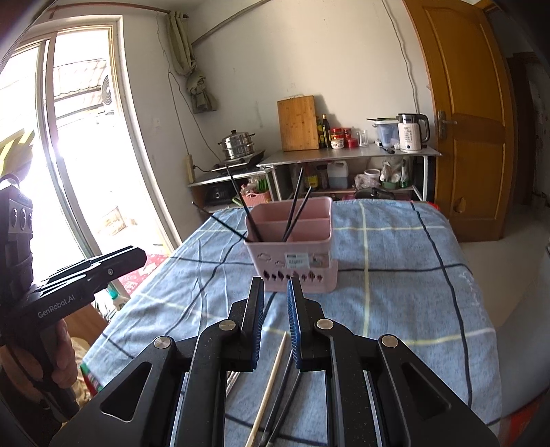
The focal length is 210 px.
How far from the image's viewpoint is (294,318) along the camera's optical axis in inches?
3.34

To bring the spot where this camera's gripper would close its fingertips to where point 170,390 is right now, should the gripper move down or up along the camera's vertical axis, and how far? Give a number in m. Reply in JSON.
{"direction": "down", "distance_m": 0.017}

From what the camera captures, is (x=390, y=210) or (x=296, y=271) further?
(x=390, y=210)

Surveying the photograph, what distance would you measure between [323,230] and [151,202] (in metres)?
1.49

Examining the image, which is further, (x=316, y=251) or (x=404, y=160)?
(x=404, y=160)

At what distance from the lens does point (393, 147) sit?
3.800 feet

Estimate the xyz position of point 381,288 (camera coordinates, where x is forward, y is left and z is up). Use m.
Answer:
(0.324, -0.186, -0.100)

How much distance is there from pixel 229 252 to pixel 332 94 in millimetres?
1482

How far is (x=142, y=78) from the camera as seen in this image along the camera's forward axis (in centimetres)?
103.8

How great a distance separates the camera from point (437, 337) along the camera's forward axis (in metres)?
0.20

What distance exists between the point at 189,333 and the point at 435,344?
0.40 meters

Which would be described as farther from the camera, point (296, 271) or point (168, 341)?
point (296, 271)

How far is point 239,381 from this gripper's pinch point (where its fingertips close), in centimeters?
21.3

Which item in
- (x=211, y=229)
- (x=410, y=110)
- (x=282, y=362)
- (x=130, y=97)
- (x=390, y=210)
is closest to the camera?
(x=282, y=362)

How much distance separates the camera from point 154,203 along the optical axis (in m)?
1.42

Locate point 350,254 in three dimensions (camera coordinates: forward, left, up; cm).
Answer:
(42.5, -16.1, -5.0)

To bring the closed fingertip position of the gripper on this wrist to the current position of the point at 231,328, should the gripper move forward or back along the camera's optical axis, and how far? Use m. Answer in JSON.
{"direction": "back", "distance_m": 0.054}

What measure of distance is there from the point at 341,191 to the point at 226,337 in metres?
1.61

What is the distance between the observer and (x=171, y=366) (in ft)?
0.19

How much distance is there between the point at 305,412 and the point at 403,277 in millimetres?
280

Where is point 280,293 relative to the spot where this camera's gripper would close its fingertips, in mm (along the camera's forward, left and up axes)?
(251, -12, -79)

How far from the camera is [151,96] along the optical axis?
1.15 m

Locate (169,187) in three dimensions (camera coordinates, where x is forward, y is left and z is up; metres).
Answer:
(1.463, 0.796, 0.330)

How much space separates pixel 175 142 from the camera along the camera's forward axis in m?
1.45

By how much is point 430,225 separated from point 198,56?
2210 mm

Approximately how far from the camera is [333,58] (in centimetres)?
116.8

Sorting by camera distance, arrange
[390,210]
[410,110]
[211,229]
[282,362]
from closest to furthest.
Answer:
[282,362] < [390,210] < [211,229] < [410,110]
